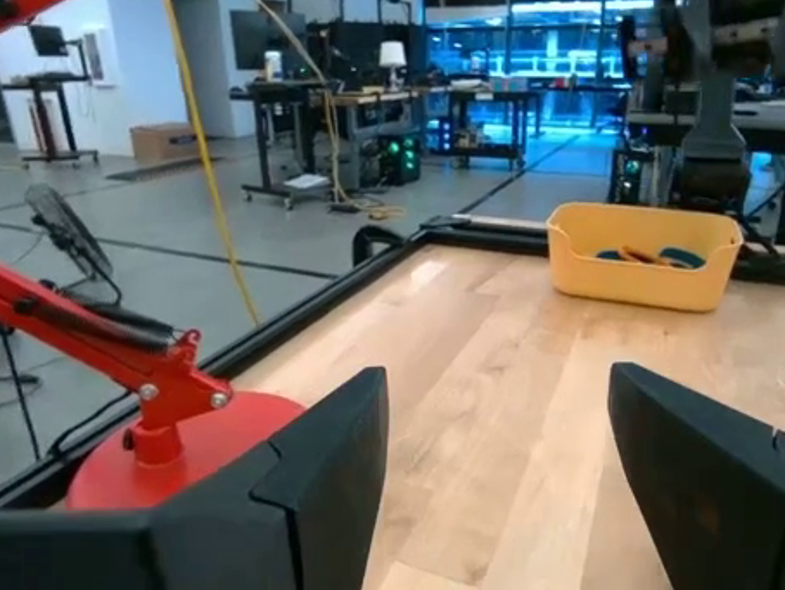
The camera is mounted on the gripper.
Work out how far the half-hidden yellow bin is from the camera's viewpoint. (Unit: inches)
approximately 28.0 inches

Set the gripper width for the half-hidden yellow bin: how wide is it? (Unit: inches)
approximately 7.3 inches

